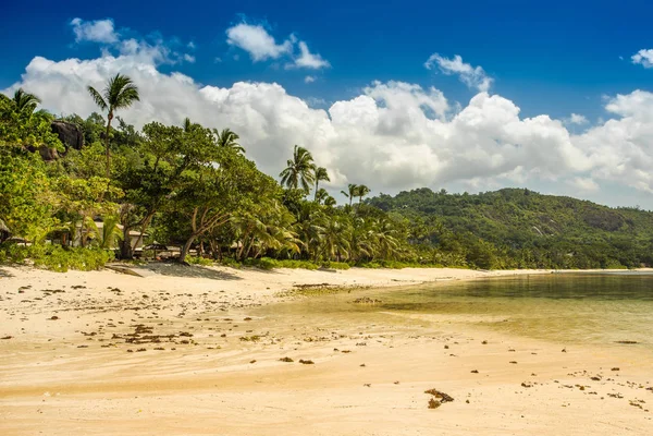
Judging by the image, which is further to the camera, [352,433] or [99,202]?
[99,202]

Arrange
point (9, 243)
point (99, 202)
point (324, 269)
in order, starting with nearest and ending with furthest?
1. point (9, 243)
2. point (99, 202)
3. point (324, 269)

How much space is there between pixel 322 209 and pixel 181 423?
54.8m

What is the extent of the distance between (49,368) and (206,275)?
1015 inches

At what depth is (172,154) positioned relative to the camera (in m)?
34.1

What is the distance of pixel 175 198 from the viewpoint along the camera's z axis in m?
34.4

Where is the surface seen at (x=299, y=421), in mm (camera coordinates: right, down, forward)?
(-340, 2591, 5559)

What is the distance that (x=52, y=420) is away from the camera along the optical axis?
5242 mm

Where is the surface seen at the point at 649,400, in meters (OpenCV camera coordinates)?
(5.13, 2.90, 6.92)

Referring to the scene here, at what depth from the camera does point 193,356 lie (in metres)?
9.20

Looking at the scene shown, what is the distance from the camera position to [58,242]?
140 feet

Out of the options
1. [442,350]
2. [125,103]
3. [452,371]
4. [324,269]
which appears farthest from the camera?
[324,269]

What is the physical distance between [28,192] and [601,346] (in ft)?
79.9

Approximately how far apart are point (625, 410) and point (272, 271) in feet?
121

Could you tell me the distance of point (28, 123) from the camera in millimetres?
19359

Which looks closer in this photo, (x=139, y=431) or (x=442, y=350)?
(x=139, y=431)

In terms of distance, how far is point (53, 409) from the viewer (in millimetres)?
5656

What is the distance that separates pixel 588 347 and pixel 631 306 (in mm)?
16033

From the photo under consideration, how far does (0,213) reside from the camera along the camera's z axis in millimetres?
21469

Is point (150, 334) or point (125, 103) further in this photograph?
point (125, 103)

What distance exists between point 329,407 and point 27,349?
280 inches

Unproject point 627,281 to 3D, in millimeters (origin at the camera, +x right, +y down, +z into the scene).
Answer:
(41817, 8847, 60500)

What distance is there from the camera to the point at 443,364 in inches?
366
